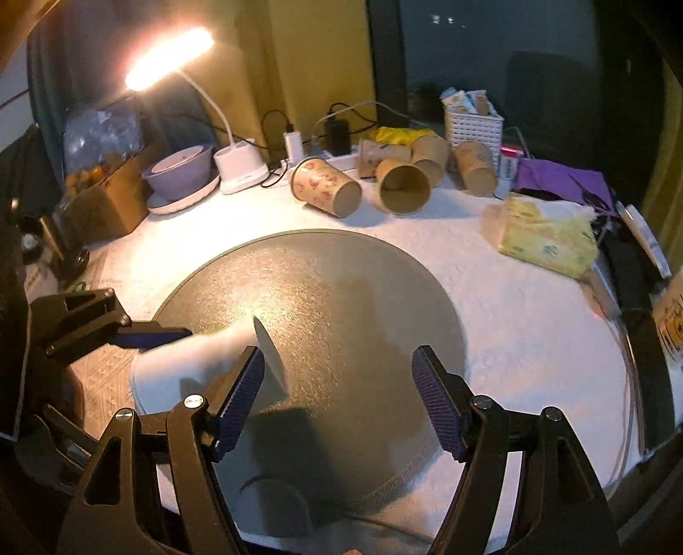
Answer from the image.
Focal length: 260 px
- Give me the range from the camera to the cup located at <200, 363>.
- 12.0 cm.
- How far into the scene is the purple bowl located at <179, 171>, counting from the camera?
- 39.0 cm.
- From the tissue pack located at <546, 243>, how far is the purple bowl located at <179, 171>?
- 56.5 cm.
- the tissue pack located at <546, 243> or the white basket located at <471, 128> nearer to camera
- The tissue pack.
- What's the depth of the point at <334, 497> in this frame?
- 12.3 cm.
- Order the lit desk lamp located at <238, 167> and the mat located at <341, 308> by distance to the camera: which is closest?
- The mat.
